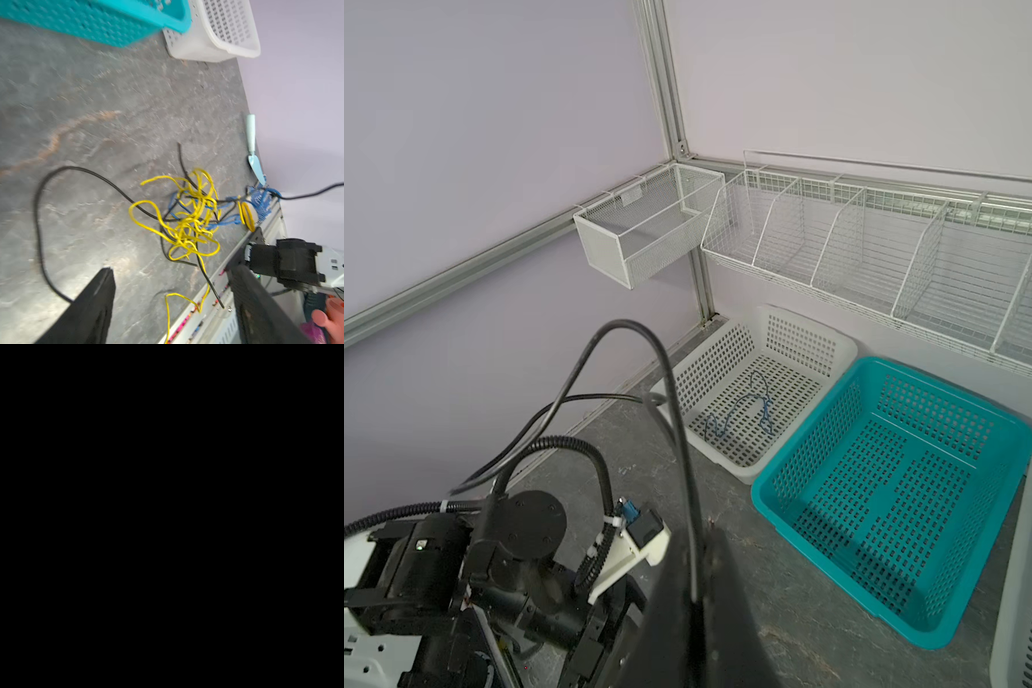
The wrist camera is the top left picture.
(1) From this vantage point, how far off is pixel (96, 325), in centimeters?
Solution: approx. 7.7 centimeters
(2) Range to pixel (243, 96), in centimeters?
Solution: approx. 61.8 centimeters
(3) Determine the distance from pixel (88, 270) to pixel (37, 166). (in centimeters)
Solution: approx. 11.8 centimeters
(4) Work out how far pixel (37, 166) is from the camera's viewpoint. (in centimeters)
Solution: approx. 19.6 centimeters
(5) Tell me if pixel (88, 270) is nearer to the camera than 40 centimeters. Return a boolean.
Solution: true
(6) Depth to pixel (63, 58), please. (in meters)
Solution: approx. 0.229 meters
